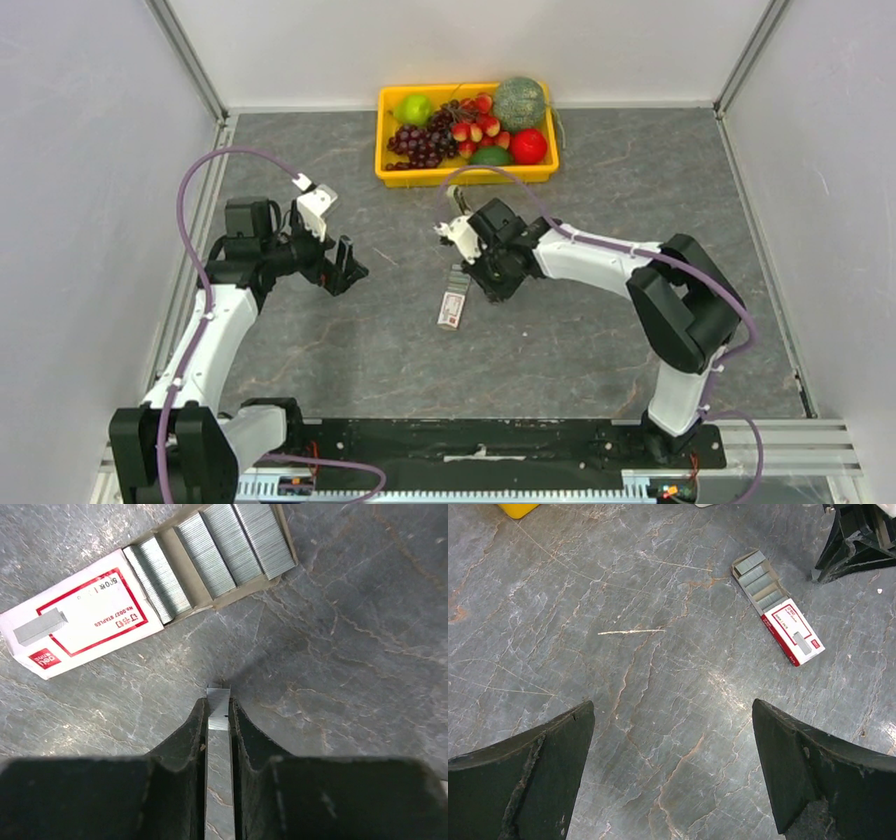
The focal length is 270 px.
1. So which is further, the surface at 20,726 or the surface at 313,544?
the surface at 20,726
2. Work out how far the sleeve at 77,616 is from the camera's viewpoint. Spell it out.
twelve centimetres
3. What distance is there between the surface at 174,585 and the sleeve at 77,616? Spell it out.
five centimetres
